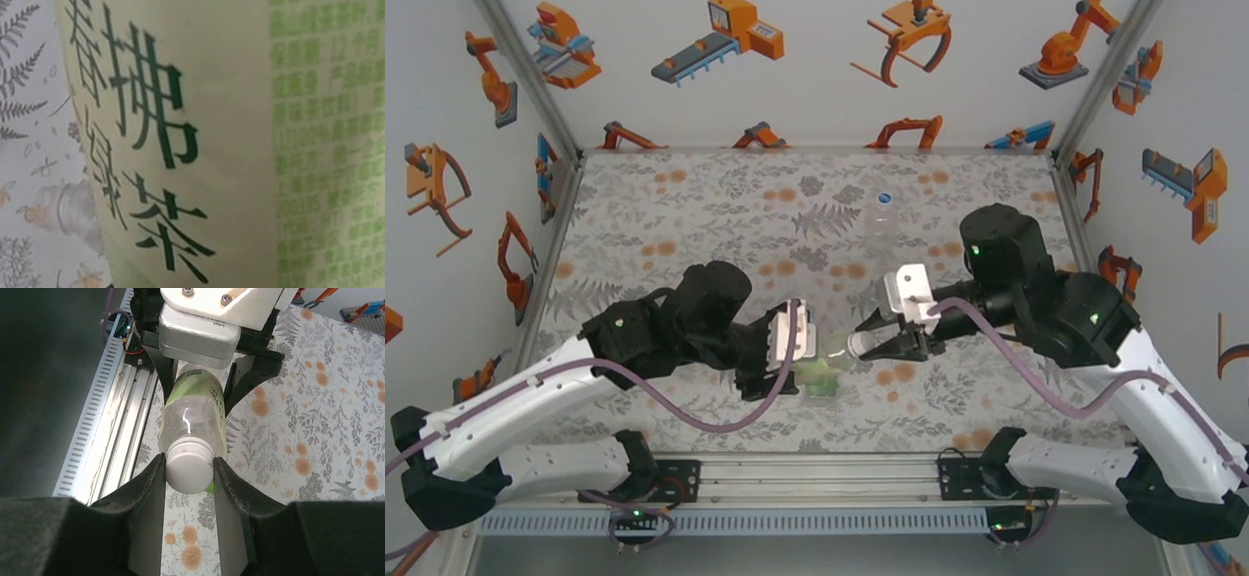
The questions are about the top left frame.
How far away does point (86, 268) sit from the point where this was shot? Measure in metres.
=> Around 0.403 m
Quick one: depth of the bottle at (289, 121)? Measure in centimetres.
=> Around 5.6 cm
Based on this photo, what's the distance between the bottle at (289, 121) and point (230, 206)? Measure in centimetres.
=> Around 1.2 cm
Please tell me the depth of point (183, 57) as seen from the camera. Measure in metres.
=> Around 0.055 m
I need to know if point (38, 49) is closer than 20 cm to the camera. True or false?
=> False
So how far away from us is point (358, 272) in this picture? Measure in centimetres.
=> Around 6.8 cm
